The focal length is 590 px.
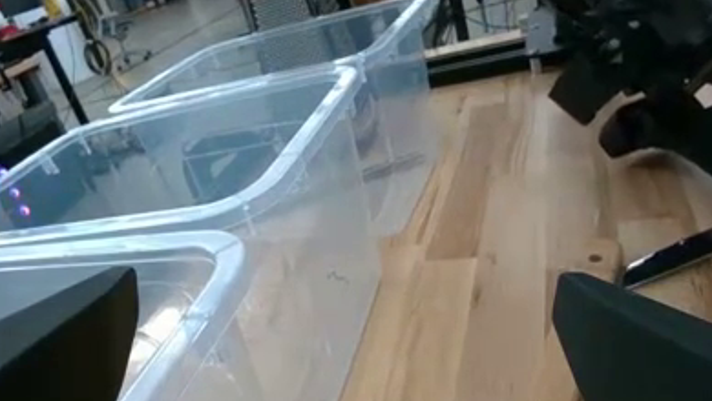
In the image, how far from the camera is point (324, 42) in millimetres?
596

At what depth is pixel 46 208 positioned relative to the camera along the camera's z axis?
1.376ft

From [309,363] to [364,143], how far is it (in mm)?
162

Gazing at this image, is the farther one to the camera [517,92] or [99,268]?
[517,92]

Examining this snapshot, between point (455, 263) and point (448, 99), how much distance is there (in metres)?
0.333

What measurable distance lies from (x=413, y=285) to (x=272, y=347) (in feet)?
0.503

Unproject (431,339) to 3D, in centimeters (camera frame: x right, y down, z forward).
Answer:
(4.4, 8.3, 35.5)

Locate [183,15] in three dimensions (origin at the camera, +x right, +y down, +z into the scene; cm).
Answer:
(-142.1, -152.3, 474.7)

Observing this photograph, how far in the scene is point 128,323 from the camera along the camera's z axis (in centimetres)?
9.9

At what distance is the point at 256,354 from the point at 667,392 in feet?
0.673

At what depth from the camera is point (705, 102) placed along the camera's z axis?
0.458m

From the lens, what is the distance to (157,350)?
0.162m

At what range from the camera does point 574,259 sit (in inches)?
15.03

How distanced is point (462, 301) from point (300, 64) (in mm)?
336

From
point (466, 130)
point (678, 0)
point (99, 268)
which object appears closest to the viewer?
point (99, 268)

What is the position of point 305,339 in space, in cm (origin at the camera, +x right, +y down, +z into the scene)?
(-2.6, 7.2, 30.3)

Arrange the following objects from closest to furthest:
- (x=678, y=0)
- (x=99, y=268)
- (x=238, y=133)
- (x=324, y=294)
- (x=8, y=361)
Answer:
(x=8, y=361) < (x=99, y=268) < (x=324, y=294) < (x=678, y=0) < (x=238, y=133)

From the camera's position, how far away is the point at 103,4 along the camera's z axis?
4.584 metres

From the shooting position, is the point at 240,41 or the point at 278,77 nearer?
the point at 278,77

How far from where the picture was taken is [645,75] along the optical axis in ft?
1.297

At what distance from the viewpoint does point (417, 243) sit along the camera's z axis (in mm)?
452

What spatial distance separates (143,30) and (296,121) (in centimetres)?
477.0

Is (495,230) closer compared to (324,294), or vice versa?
(324,294)
